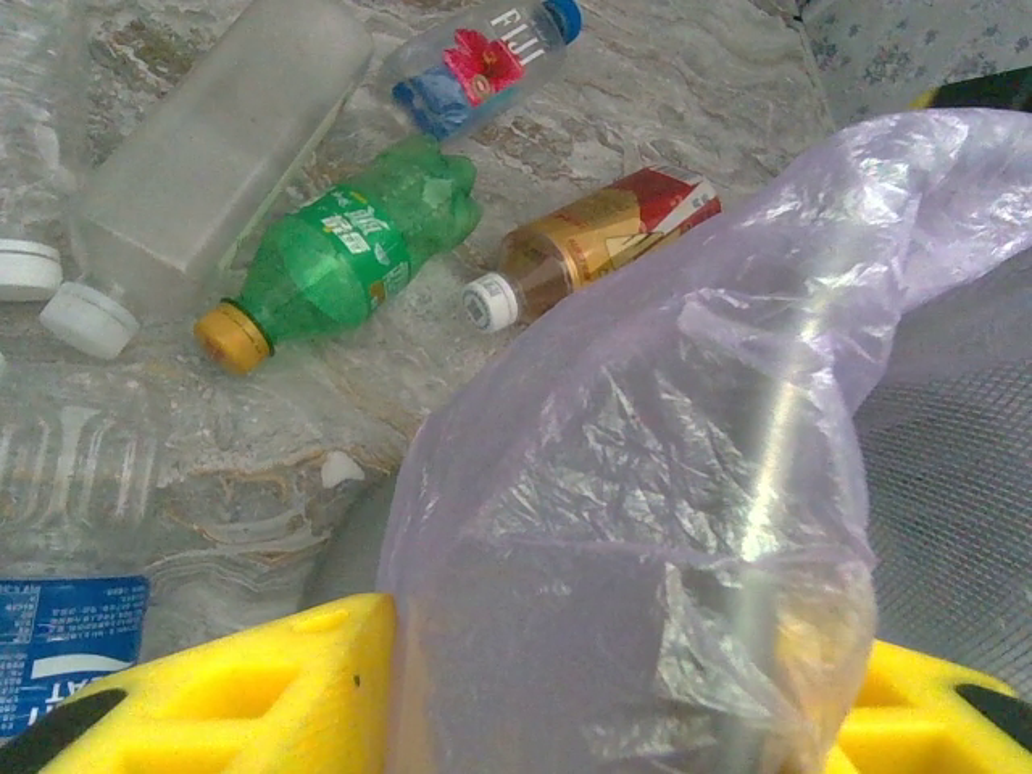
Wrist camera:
**Question:** If you rotated this photo by 180 degrees, would the orange cap near (228,334) be the higher of the two, compared with the blue-capped bottle near (463,71)?
**Answer:** Yes.

**Question:** Suppose the blue-capped bottle near (463,71) gets packed so it sits right over the orange cap near (228,334). In the photo, does the blue-capped bottle near (463,71) move left or right?
**Answer:** Left.

**Question:** If this photo were mirrored left-to-right, would the blue-capped bottle near (463,71) then appear to the right of the orange cap near (228,334)?
**Answer:** No.

**Question:** Suppose two grippers wait at opposite side edges of the image. Which one, left or right, has the shorter reach to the green bottle near (349,250)?
**Answer:** Left.

**Question:** If you rescaled a life-size picture of the orange cap near (228,334) to the real size of the green bottle near (349,250), would it get smaller?
**Answer:** No.

**Question:** If only a small patch of counter is free, is the green bottle near (349,250) the worse one to put there rather than the orange cap near (228,334)?
**Answer:** Yes.

